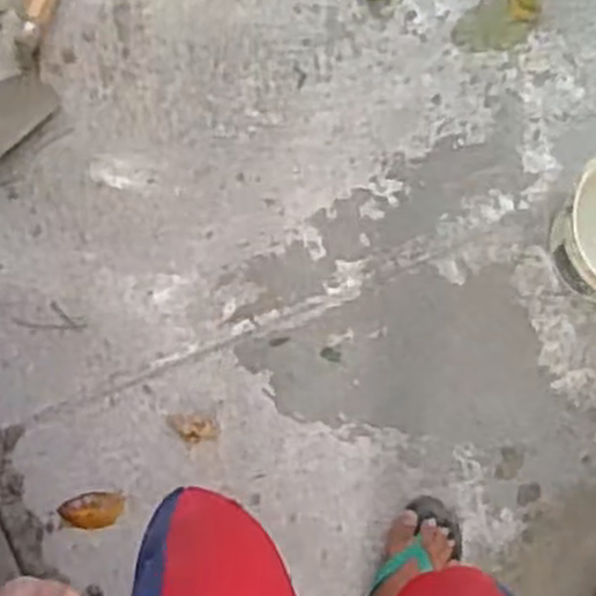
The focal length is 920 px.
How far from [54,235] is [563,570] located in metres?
0.879

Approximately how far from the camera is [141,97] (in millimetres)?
1380

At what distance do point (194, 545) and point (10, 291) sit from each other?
0.691m

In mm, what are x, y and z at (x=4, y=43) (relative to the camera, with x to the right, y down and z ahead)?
(-425, -360, 1399)

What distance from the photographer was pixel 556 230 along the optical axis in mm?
1330

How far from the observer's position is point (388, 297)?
133.7 centimetres

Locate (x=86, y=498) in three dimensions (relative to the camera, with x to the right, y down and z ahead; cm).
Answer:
(-31.1, 29.6, 132.8)

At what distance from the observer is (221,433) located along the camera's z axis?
4.341 ft

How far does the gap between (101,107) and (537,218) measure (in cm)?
64.8

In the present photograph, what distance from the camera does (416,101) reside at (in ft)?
4.486

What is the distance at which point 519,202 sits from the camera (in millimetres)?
1347

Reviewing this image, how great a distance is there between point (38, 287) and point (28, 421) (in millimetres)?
195

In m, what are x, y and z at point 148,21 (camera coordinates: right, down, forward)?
(-0.214, -0.389, 1.388)

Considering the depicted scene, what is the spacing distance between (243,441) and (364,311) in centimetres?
25.8

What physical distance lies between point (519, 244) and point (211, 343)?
46.5cm

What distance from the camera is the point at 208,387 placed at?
133.3cm

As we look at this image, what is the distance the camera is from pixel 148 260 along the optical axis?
1347 millimetres

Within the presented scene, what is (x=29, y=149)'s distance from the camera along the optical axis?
1.378 m
